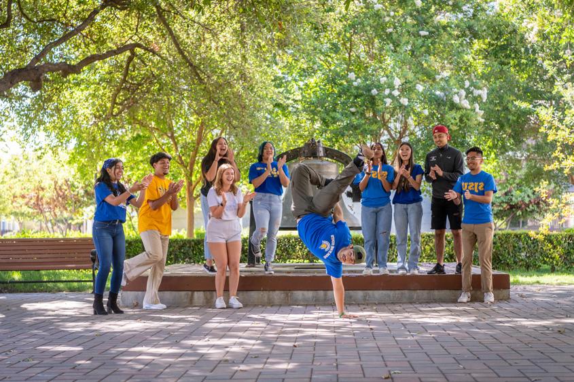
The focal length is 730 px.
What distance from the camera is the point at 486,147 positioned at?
80.2ft

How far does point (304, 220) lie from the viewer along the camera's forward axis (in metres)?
7.96

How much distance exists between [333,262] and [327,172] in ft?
14.9

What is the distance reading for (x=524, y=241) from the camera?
1750 centimetres

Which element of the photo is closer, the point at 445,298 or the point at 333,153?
the point at 445,298

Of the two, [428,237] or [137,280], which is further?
[428,237]

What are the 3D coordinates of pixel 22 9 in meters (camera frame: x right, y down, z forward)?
(-5.15, -3.53, 14.20)

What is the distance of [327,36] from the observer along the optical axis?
947 inches

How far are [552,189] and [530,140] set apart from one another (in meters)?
2.76

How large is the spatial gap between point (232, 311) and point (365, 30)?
51.0ft

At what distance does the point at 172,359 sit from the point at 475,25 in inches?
755

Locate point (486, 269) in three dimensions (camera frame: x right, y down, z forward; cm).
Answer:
(265, 105, 967)

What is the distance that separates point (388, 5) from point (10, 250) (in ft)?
48.1

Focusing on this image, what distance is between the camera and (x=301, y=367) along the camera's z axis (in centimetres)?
547

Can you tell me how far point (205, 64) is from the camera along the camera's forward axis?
15.8 m

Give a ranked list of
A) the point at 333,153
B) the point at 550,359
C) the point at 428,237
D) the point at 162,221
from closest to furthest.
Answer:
the point at 550,359 < the point at 162,221 < the point at 333,153 < the point at 428,237

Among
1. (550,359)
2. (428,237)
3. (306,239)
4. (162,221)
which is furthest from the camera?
(428,237)

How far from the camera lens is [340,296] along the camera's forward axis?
8250mm

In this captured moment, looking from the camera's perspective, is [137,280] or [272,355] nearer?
[272,355]

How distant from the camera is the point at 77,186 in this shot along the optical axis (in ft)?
153

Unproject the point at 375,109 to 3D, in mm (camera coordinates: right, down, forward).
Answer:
(2703, -2495, 22297)

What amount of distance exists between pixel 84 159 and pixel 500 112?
43.6 feet

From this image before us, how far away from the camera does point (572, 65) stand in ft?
77.0
